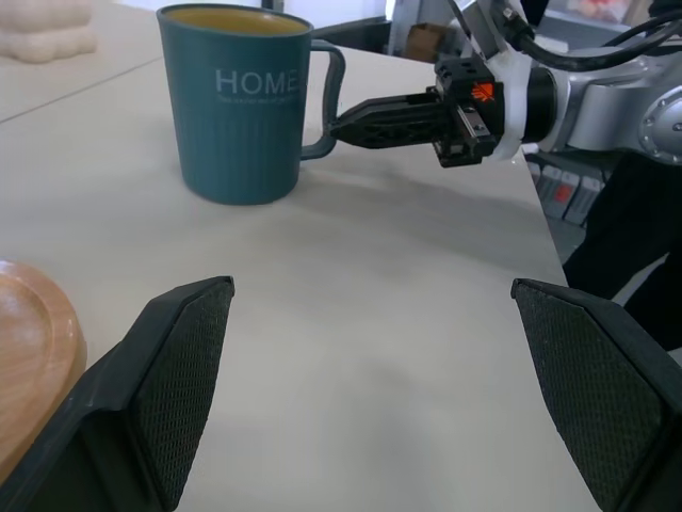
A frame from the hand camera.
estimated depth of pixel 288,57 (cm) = 20.3
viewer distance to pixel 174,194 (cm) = 25.8
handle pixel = 327,108
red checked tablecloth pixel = Not in this picture.
